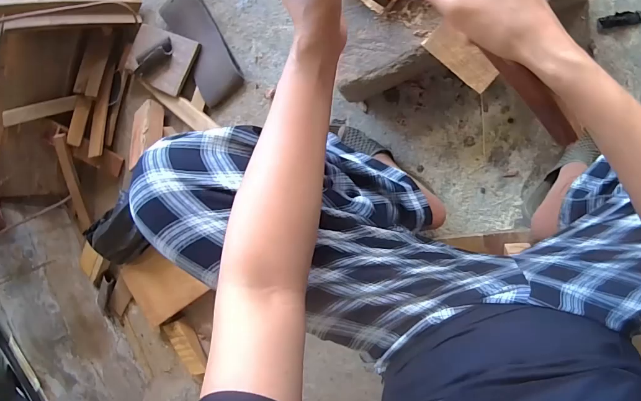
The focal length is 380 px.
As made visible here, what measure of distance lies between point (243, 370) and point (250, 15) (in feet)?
2.23

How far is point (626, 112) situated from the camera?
0.575 feet

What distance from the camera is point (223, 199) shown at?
349 mm

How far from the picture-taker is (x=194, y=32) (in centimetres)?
72.2

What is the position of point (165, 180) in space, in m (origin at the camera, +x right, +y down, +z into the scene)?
(-0.147, -0.017, 0.338)

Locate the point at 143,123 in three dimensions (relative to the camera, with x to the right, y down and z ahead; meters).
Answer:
(-0.387, -0.154, 0.744)

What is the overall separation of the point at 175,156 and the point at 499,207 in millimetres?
530

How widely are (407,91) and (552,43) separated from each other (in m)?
0.45

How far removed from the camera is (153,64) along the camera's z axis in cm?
75.7

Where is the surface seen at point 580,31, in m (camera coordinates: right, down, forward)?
(0.441, -0.302, 0.505)

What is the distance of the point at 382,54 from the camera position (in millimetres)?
502

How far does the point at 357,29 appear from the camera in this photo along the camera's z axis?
504 millimetres

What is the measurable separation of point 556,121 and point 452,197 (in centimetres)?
39.2

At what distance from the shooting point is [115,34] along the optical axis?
2.469 ft

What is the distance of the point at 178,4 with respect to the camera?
2.335ft

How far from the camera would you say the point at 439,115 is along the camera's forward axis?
0.62 m

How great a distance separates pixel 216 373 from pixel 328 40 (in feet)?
0.92
